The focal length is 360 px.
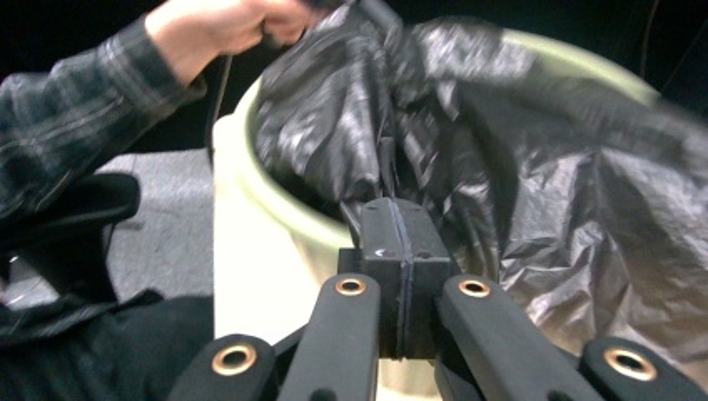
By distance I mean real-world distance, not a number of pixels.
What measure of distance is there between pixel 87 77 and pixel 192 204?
1.182 m

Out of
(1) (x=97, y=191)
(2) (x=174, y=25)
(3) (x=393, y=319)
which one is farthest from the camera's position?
(1) (x=97, y=191)

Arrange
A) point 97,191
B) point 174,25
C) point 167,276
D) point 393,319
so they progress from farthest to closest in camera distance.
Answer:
point 167,276 → point 97,191 → point 174,25 → point 393,319

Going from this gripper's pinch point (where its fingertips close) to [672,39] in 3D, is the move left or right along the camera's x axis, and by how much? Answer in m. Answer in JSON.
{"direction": "right", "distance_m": 1.179}

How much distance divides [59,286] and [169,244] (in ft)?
2.778

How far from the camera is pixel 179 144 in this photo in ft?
4.459

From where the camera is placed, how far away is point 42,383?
335 millimetres

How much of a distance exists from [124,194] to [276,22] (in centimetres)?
28.8

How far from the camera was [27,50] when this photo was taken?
1.023 meters

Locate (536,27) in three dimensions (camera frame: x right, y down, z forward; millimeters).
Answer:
(703, -662, 1382)

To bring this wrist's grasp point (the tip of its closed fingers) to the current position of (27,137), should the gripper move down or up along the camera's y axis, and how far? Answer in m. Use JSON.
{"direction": "up", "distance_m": 0.065}

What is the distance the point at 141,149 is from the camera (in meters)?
1.341

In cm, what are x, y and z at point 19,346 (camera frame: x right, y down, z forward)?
(-32.3, 14.2, 34.9)

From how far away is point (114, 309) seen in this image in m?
0.426

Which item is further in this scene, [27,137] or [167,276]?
[167,276]

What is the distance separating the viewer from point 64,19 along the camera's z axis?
0.987 metres

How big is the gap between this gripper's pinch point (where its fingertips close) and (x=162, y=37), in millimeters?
300

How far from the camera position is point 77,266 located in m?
0.477

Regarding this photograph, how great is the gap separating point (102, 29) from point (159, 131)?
14.44 inches

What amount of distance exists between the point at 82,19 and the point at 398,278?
129.6 cm

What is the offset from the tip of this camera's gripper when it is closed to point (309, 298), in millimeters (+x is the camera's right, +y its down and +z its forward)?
(-49, 83, 221)

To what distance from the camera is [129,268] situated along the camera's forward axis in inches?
48.50

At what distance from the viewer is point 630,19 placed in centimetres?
135.0

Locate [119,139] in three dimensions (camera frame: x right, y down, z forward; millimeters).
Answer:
(-234, -61, 360)

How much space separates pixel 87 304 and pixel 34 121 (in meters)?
0.223

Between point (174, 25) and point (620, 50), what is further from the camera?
point (620, 50)

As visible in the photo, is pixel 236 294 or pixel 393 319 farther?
pixel 236 294
